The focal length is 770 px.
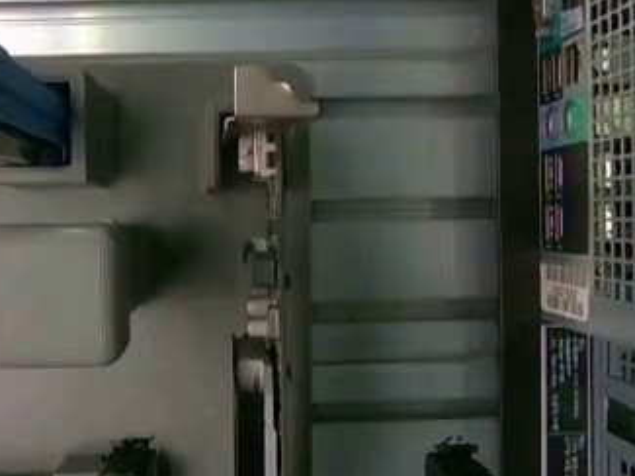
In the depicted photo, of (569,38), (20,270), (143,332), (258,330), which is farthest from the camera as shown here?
(143,332)

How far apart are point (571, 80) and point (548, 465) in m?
0.141

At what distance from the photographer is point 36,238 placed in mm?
148

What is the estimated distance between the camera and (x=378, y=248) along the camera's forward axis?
302 millimetres

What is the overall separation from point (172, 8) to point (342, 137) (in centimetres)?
8.2

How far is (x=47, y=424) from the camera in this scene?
11.20 inches

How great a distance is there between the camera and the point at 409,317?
30.4cm

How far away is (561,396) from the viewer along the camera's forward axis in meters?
0.295

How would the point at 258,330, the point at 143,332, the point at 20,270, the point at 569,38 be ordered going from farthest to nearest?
the point at 143,332, the point at 569,38, the point at 258,330, the point at 20,270

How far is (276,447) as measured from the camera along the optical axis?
0.218 meters

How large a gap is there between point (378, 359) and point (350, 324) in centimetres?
1.7

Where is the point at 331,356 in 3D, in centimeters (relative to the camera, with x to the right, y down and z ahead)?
(0.5, 4.6, 30.2)

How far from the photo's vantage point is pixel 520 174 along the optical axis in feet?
0.952

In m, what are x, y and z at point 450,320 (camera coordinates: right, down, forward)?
(0.051, 0.032, 0.305)

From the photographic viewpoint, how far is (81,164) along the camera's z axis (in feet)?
0.805

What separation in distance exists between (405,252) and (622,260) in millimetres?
88

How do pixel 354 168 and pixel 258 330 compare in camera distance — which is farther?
pixel 354 168

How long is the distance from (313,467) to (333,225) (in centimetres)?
9.5

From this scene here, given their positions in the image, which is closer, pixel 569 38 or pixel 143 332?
pixel 569 38

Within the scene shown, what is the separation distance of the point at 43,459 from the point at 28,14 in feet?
0.561

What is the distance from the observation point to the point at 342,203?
30.0cm

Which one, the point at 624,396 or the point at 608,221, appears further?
the point at 624,396

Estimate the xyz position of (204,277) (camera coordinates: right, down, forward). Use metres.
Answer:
(-0.043, 0.015, 0.291)
